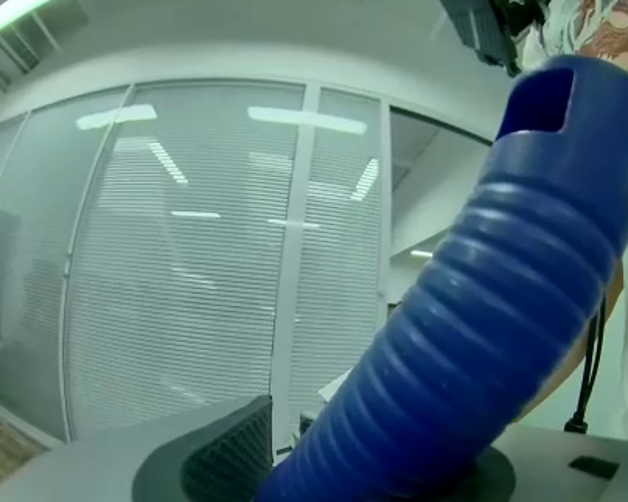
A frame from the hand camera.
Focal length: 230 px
the point at (378, 78) distance from lens = 1.4 m.
the point at (209, 389) depth estimate = 0.9 m.
the point at (291, 397) ↔ the point at (378, 78) distance = 2.0 m.
the point at (389, 137) distance from lens = 1.3 m.
the point at (184, 81) compared to the point at (356, 297), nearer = The point at (356, 297).
the point at (477, 98) vs the point at (291, 397) closest = The point at (291, 397).
